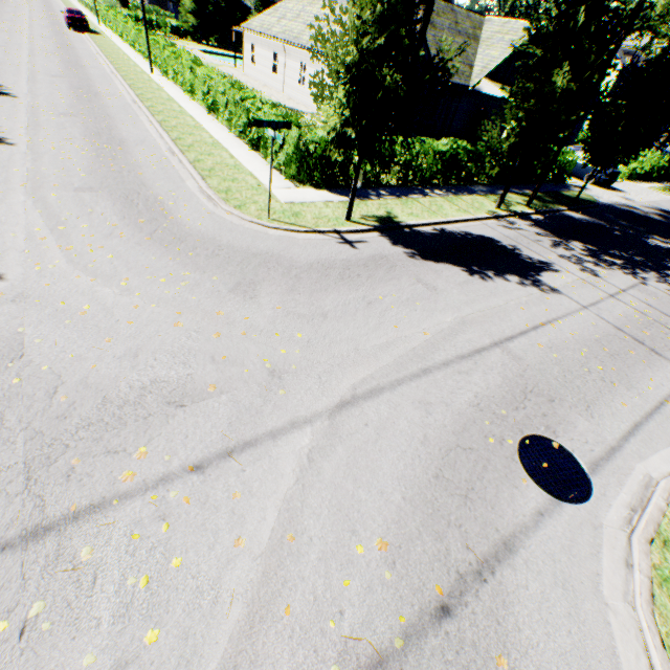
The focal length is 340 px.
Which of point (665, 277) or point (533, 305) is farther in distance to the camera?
point (665, 277)

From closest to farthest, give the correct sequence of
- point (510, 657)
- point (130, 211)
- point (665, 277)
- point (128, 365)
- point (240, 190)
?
point (510, 657) < point (128, 365) < point (130, 211) < point (240, 190) < point (665, 277)

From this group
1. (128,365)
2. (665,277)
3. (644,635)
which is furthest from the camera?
(665,277)

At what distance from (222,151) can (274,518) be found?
14229mm

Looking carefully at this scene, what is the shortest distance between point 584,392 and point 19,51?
35027 millimetres

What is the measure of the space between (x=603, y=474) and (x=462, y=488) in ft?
8.45

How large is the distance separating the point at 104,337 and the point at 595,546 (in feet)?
25.7

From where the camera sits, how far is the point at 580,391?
265 inches

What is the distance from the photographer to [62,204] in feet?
27.7

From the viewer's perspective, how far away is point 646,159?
34.3 m

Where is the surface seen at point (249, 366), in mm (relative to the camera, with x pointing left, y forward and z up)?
(1436, 5637, -537)

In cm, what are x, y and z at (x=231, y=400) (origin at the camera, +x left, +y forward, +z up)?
(157, 509, -99)

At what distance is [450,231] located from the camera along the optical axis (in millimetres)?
11969

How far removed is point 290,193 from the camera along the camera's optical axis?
1162 cm

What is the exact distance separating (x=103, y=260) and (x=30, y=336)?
7.82 feet

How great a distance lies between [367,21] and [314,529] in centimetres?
961

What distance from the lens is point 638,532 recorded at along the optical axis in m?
4.61

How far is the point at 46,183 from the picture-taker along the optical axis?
911 cm

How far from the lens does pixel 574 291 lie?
33.2ft

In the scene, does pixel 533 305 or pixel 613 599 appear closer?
pixel 613 599

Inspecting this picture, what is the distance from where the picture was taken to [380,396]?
568cm

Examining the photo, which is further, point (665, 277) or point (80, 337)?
point (665, 277)

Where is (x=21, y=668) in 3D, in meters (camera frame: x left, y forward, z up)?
(2.61, 2.79, -2.78)
